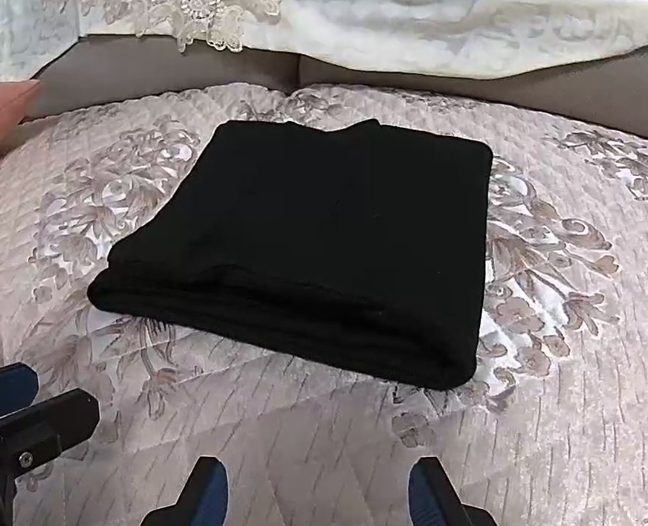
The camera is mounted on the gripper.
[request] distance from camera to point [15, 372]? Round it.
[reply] Approx. 15 cm
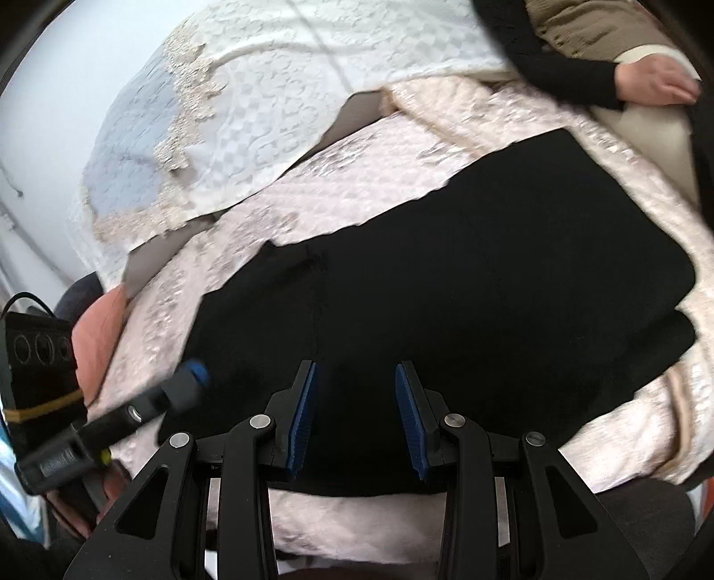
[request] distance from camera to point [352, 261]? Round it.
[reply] Approx. 21 cm
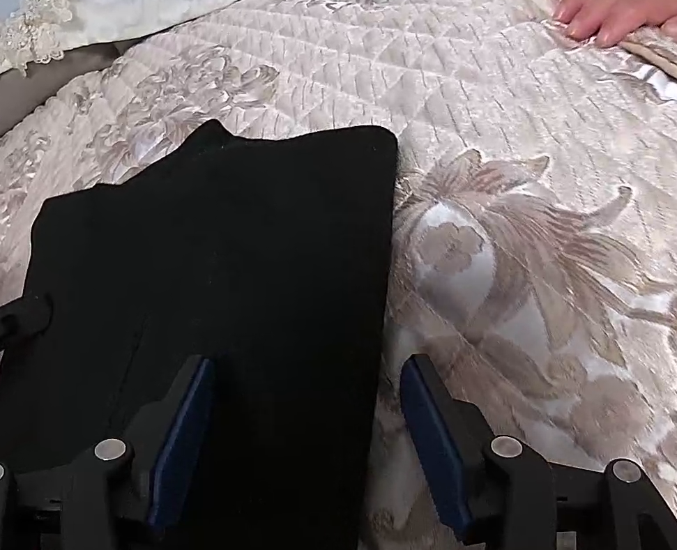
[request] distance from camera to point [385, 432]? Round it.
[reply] Approx. 12 cm
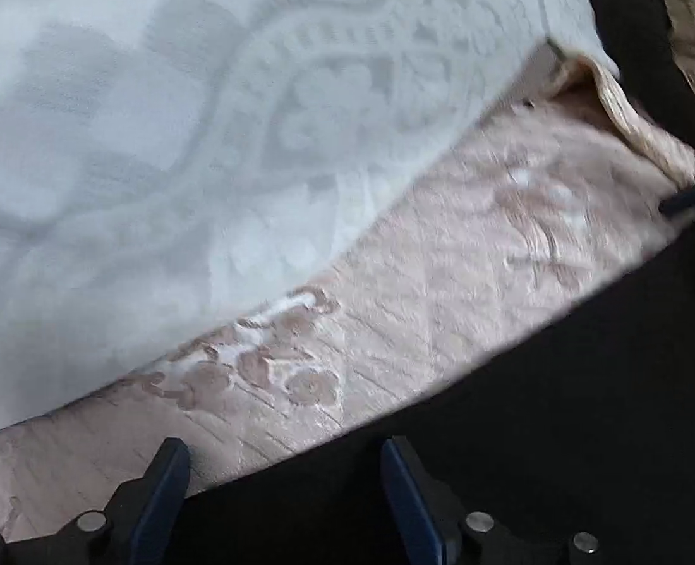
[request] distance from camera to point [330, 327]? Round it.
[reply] Approx. 14 cm
